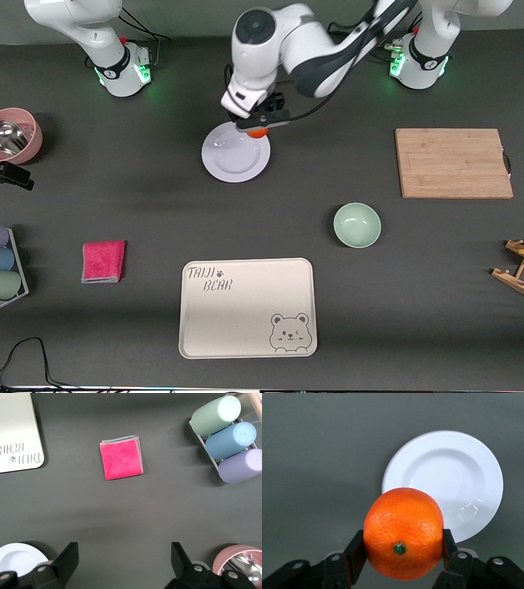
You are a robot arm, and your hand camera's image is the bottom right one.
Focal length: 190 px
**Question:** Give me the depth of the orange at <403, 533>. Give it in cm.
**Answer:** 13.6cm

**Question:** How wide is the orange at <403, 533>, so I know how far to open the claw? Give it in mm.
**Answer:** 62mm

